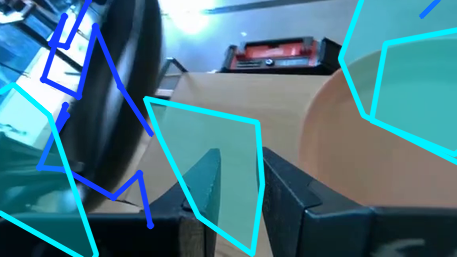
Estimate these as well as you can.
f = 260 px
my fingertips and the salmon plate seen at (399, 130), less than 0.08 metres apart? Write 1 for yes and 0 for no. 0
